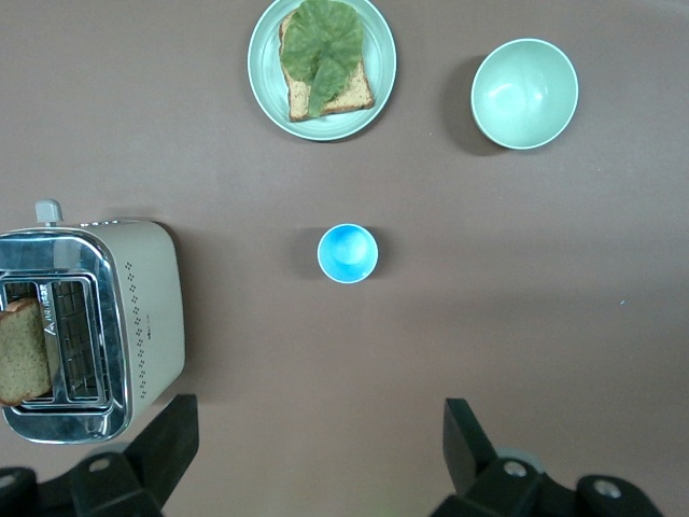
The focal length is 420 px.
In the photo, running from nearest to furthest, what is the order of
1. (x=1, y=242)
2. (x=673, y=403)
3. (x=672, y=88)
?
(x=1, y=242)
(x=672, y=88)
(x=673, y=403)

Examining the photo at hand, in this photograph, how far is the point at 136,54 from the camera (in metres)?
0.575

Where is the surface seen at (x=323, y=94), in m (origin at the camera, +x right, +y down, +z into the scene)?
(-0.032, -0.221, 0.546)

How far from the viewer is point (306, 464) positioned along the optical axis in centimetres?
66.9

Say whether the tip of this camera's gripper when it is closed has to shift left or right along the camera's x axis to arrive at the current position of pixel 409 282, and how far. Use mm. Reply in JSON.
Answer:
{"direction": "right", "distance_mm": 102}

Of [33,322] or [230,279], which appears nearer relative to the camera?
[33,322]

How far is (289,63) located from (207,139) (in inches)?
6.20

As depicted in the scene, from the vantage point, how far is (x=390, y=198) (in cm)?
60.1

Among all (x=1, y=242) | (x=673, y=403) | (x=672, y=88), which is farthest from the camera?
(x=673, y=403)

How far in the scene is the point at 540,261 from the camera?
61.0 centimetres

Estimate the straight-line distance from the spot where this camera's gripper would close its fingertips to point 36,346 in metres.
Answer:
0.440

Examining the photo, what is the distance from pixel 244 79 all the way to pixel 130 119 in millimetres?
173

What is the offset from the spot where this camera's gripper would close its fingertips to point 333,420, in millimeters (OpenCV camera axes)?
(-13, 186, 492)

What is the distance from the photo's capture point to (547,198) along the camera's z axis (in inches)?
23.46

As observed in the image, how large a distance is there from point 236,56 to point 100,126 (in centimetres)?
21.9

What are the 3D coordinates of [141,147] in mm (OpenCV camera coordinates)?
(-296, -167, 595)

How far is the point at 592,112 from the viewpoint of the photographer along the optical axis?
576mm

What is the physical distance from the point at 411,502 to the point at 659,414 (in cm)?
41.2

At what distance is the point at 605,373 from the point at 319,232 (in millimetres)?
487

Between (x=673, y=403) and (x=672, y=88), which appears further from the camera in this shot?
(x=673, y=403)

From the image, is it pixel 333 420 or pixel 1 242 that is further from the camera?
pixel 333 420

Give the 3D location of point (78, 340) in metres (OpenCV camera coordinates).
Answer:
(-0.306, 0.088, 0.470)

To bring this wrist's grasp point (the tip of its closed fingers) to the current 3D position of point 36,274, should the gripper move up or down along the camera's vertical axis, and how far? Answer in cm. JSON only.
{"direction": "up", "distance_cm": 5.1}

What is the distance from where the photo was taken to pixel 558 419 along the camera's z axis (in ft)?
2.126

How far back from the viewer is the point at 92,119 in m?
0.590

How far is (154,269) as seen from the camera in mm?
532

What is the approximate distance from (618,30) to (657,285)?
36.4 centimetres
